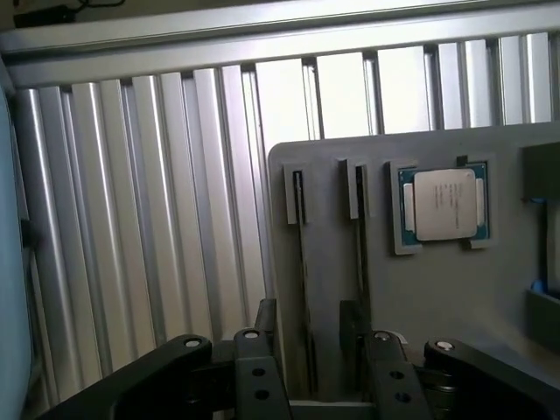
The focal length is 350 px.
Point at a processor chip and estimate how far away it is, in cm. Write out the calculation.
Position in the image: (446, 210)
Endpoints: (444, 170), (448, 239)
Size in the image = sqrt((448 - 444)**2 + (239 - 170)**2) = 69 px
Physical size ~ 4.2 cm
Depth = focal length * physical size / size in the image = 350 * 4.2 / 69 = 21.3 cm
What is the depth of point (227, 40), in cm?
22.6
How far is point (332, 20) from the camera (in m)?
0.222
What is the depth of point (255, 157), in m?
0.227
